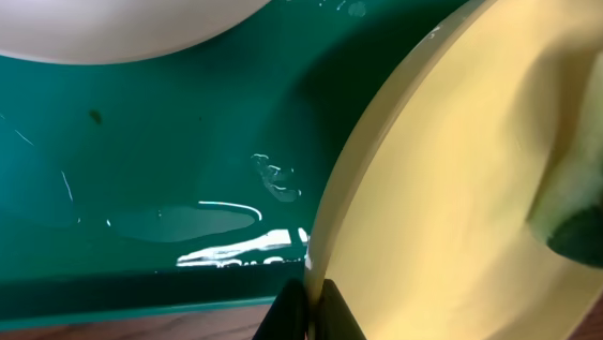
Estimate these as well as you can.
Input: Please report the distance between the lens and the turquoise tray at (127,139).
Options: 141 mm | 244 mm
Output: 141 mm
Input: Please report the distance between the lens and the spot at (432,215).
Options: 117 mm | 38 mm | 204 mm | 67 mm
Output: 117 mm
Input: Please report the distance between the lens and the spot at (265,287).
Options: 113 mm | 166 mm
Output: 166 mm
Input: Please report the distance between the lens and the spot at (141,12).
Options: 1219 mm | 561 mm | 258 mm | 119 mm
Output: 119 mm
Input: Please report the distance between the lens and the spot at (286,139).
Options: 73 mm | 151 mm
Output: 151 mm
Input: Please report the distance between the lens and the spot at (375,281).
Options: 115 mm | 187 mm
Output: 115 mm
